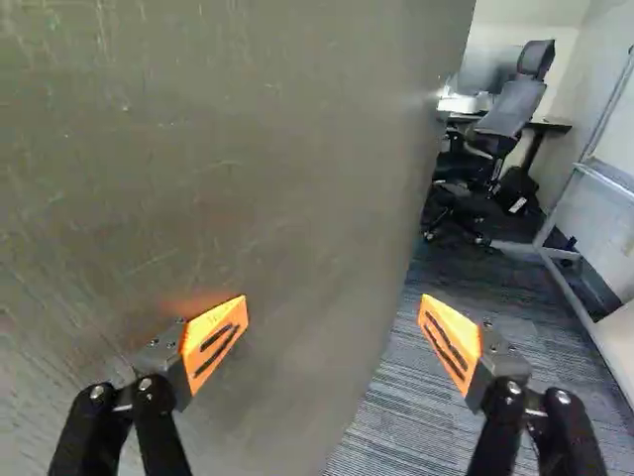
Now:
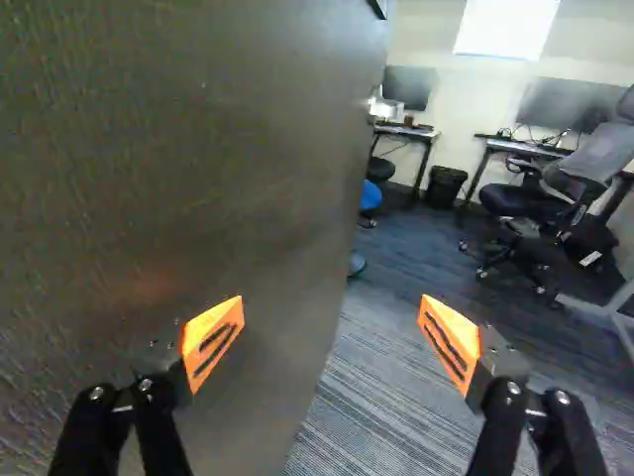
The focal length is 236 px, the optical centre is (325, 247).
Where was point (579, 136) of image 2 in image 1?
[489, 96]
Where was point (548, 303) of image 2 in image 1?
[485, 251]
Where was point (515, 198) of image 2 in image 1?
[444, 163]
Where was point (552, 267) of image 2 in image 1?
[486, 218]
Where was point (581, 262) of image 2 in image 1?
[510, 209]
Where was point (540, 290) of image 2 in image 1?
[478, 240]
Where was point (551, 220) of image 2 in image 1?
[474, 177]
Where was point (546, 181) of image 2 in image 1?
[468, 143]
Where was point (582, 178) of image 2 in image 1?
[493, 135]
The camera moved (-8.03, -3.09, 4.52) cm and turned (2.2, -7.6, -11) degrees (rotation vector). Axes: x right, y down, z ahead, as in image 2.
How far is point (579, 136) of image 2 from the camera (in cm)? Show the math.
Same point in image 1: (489, 96)
Lens distortion: too large to triangulate
Depth by eye ≈ 198.6 cm
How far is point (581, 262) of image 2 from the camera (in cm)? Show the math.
Same point in image 1: (510, 209)
Lens distortion: too large to triangulate
Depth by eye ≈ 186.4 cm
